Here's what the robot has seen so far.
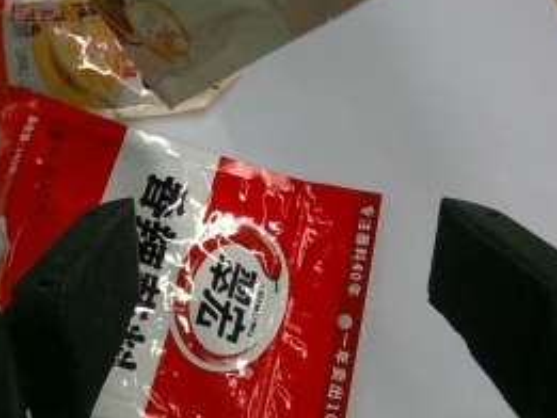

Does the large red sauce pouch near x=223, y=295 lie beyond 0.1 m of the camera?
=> Yep.
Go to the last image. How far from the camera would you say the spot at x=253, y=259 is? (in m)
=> Approx. 0.270 m.
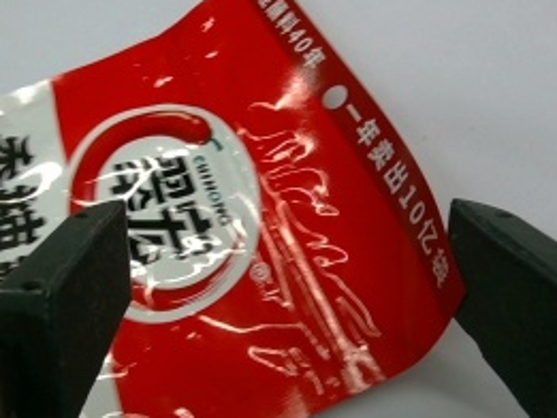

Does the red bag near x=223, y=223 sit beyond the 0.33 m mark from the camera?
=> Nope.
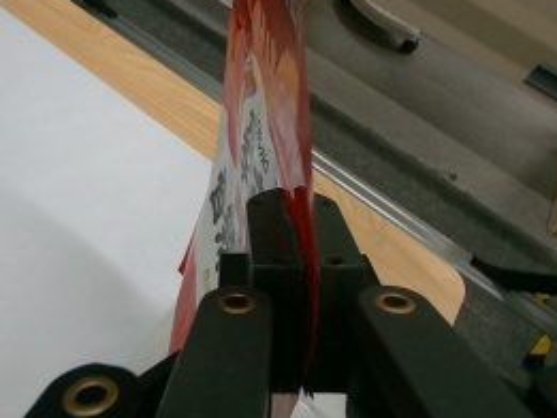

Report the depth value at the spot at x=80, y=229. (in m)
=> Approx. 0.366 m.
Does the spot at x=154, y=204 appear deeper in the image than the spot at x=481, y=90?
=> Nope.
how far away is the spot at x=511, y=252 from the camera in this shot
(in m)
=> Approx. 1.378 m.
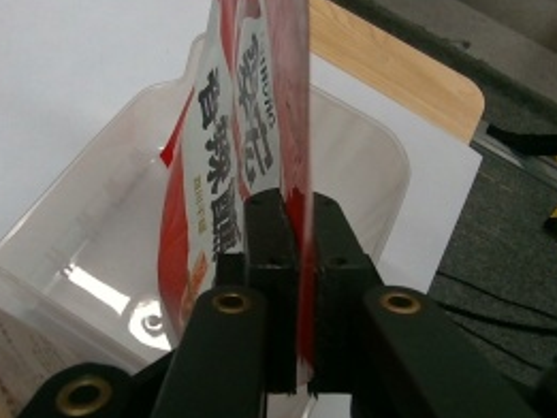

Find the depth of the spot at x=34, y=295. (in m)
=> Approx. 0.221 m.
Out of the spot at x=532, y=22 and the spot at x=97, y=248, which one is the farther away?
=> The spot at x=532, y=22.
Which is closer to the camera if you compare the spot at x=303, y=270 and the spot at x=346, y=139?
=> The spot at x=303, y=270.
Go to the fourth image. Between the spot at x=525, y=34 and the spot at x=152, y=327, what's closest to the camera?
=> The spot at x=152, y=327.
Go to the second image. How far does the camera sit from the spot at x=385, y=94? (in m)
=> Approx. 0.170 m.
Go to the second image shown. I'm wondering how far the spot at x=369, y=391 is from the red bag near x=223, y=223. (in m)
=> Approx. 0.061 m.
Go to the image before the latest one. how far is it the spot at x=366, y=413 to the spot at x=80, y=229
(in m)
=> Approx. 0.342 m.
